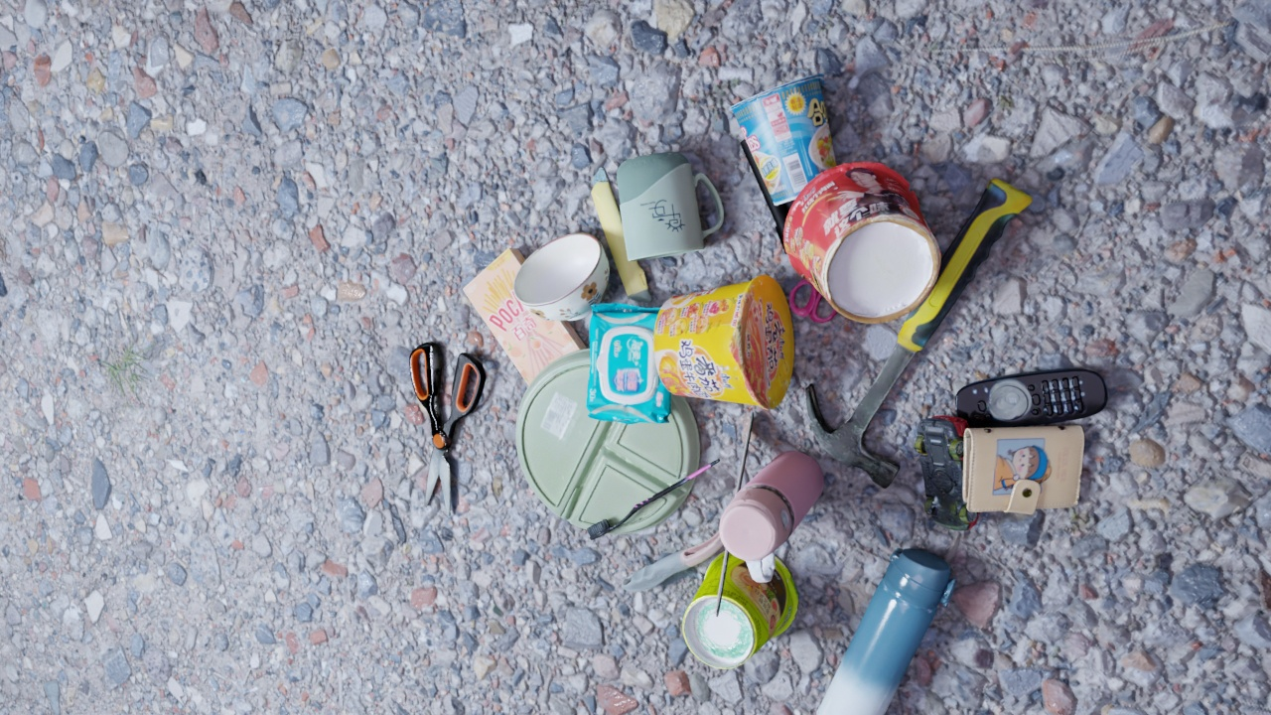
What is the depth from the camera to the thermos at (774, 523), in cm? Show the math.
Edges: (802, 452), (738, 558)
Physical span across the view ≈ 12.5 cm
Span in the image = sqrt((802 - 738)^2 + (558 - 452)^2) = 124 px
Focal length ≈ 910 px
Depth = focal length * physical span / span in the image = 910 * 12.5 / 124 = 91.7 cm
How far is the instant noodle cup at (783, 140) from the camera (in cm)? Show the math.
Edges: (753, 95), (792, 201)
Physical span across the view ≈ 11.4 cm
Span in the image = sqrt((792 - 753)^2 + (201 - 95)^2) = 113 px
Depth = focal length * physical span / span in the image = 910 * 11.4 / 113 = 91.8 cm
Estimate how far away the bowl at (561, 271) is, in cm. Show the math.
Edges: (514, 281), (608, 281)
Physical span across the view ≈ 10.8 cm
Span in the image = 608 - 514 = 94 px
Depth = focal length * physical span / span in the image = 910 * 10.8 / 94 = 104.6 cm
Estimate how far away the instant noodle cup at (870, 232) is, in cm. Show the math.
Edges: (864, 161), (864, 323)
Physical span across the view ≈ 15.4 cm
Span in the image = 323 - 161 = 162 px
Depth = focal length * physical span / span in the image = 910 * 15.4 / 162 = 86.5 cm
